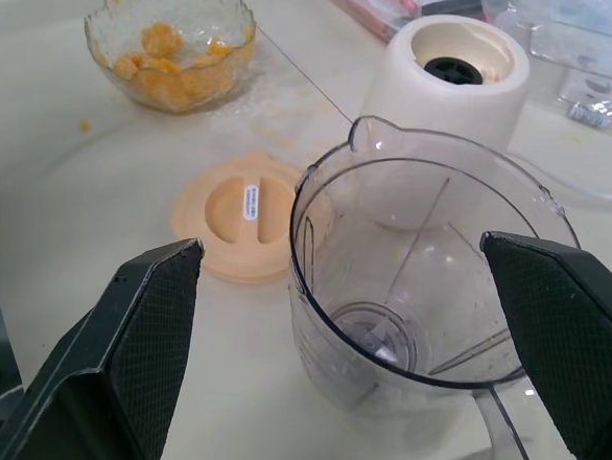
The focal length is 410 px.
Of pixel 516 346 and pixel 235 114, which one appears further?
pixel 235 114

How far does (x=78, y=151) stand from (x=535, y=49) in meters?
0.546

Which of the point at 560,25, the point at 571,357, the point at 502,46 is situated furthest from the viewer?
the point at 560,25

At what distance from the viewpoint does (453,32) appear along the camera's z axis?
13.37 inches

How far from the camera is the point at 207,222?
0.346 meters

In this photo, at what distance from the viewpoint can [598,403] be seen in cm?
6.4

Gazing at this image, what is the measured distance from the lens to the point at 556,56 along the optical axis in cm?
50.7

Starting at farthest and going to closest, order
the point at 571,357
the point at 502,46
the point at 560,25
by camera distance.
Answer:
the point at 560,25 → the point at 502,46 → the point at 571,357

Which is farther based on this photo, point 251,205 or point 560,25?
point 560,25

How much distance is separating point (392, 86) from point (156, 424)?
29.9 centimetres

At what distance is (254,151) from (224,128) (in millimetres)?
60

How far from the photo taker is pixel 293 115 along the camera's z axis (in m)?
0.456

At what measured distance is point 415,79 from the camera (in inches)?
11.86

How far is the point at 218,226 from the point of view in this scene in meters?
0.351

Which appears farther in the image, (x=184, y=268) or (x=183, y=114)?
(x=183, y=114)

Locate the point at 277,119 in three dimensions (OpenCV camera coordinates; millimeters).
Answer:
(-31, -120, 449)

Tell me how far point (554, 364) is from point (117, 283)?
8.0 cm

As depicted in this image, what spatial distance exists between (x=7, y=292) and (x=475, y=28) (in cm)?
43.9

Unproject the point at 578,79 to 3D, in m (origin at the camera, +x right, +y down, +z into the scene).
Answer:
(0.328, -0.181, 0.495)

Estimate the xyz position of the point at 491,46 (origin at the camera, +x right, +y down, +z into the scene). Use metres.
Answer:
(0.150, -0.149, 0.334)

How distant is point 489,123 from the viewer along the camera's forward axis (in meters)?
0.316

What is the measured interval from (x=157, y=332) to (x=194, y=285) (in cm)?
2.7

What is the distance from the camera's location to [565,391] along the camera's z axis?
0.072m
